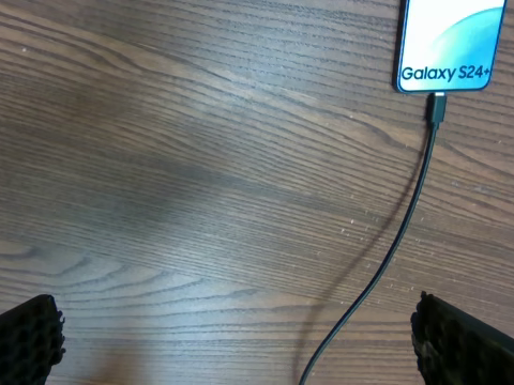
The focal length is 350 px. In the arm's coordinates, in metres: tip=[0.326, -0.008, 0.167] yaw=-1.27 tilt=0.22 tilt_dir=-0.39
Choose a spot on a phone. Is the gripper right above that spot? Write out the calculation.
Phone: pixel (449, 35)
Where the gripper would land: (194, 171)
Gap right in the picture ~ 0.182 m
Gap up in the picture ~ 0.098 m
Picture right, in the arm's axes = (cos(yaw), sin(yaw)) = (cos(-1.27), sin(-1.27)) = (0.296, -0.955)
Picture up, in the arm's axes = (-sin(yaw), cos(yaw)) = (0.955, 0.296)
Move = gap right * picture right + gap up * picture up = 0.182 * (0.296, -0.955) + 0.098 * (0.955, 0.296) = (0.147, -0.145) m
Target = tip + move = (0.326, -0.008) + (0.147, -0.145) = (0.473, -0.153) m
Distance to move = sqrt(0.147**2 + (-0.145)**2) = 0.206 m
Lined up (within 0.02 m)? 0.206 >= 0.02, so no
